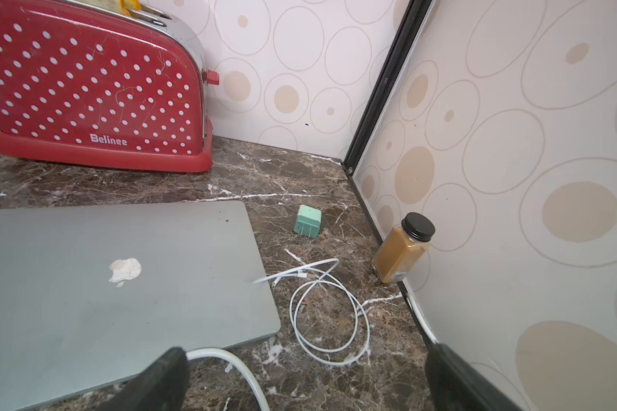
In this image, how far are the gripper's fingertips from the brown bottle at x=404, y=249?
[A] 5.6 in
[B] 11.0 in
-> [B] 11.0 in
Is the gripper going to be short of the green adapter at x=308, y=221 even after moving 20 in in the direction it points?
[A] No
[B] Yes
-> [A] No
